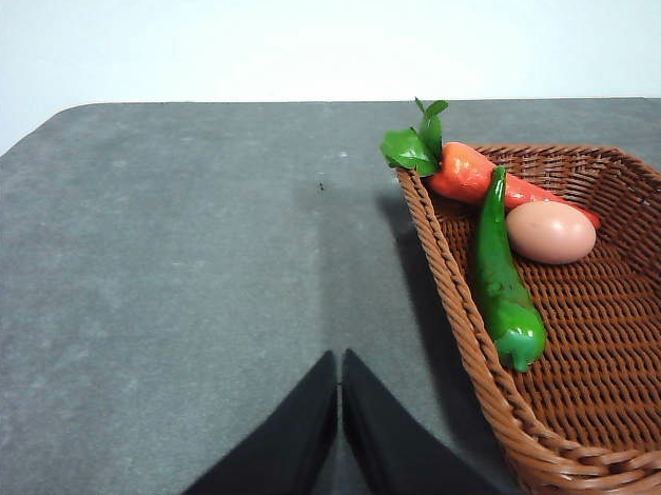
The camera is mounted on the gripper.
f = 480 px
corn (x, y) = Corn not found.
carrot position in the image = column 469, row 174
Euclidean pixel column 303, row 197–pixel column 613, row 159 = 0.268 m.
estimated depth of pixel column 446, row 303 = 0.234 m.
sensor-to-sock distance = Sock not visible.
